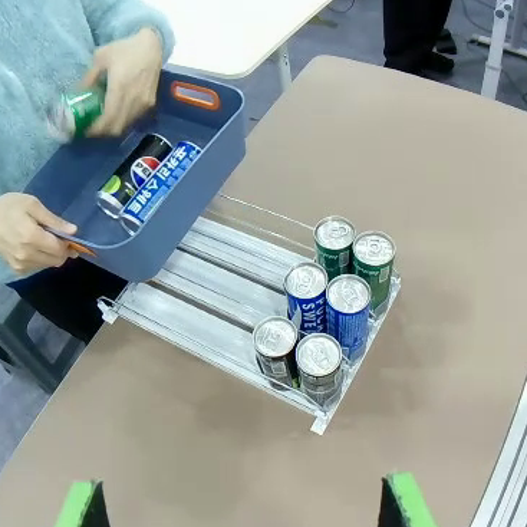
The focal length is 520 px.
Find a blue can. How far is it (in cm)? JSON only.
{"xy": [305, 282], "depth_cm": 59.6}
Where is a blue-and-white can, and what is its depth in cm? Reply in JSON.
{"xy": [145, 203], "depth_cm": 61.6}
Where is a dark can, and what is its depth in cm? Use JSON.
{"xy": [154, 148], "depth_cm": 64.7}
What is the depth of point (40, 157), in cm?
68.6
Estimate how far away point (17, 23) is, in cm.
57.3
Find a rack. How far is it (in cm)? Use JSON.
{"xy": [218, 285], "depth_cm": 77.7}
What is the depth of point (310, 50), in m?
2.529
